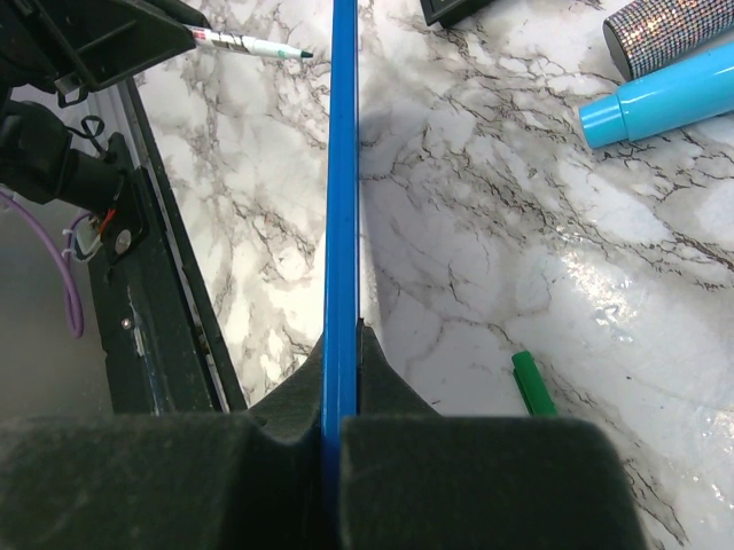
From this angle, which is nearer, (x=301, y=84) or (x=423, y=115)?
(x=423, y=115)

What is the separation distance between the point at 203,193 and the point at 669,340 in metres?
0.42

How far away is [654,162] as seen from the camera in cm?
24.9

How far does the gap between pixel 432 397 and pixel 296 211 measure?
19.7 cm

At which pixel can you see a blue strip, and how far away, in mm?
(343, 172), 94 mm

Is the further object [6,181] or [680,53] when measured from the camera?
[6,181]

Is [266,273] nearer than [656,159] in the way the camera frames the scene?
No

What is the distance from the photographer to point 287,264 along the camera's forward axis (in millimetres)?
375

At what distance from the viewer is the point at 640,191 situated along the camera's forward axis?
24.8 cm

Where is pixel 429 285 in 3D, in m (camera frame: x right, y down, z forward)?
(0.040, 0.006, 0.302)

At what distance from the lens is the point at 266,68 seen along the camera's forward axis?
46.4 cm

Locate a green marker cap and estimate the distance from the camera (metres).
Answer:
[532, 383], 0.246 metres

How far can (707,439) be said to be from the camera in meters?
0.21

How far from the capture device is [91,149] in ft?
2.01

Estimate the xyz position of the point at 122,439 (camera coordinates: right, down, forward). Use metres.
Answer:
(-0.018, 0.012, 0.033)

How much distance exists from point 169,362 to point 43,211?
0.43 metres

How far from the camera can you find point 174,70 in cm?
57.1

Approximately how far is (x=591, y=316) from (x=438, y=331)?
9.0 centimetres

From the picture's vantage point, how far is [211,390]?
383mm
